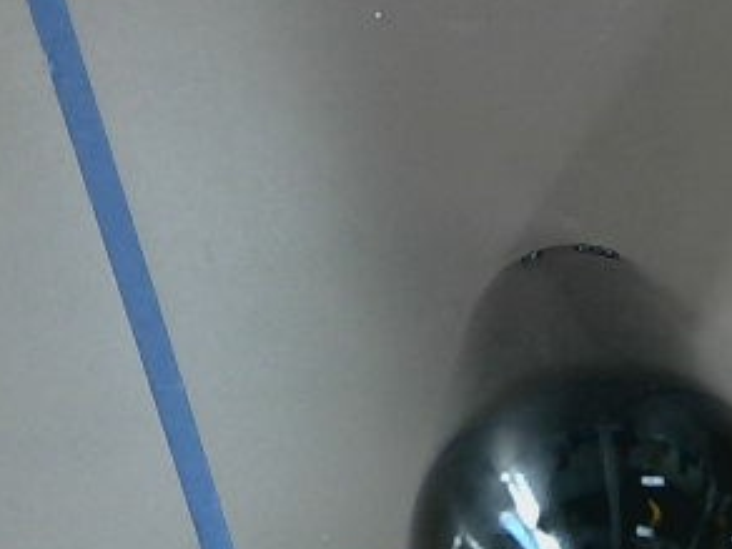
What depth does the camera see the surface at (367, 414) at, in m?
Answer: 0.366 m
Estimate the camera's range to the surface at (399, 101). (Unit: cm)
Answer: 33.5 cm
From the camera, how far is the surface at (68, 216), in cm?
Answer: 35.4 cm
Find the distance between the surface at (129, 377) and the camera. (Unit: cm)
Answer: 36.8 cm
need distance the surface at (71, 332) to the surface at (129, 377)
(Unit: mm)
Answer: 21 mm
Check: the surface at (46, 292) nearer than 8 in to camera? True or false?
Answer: False
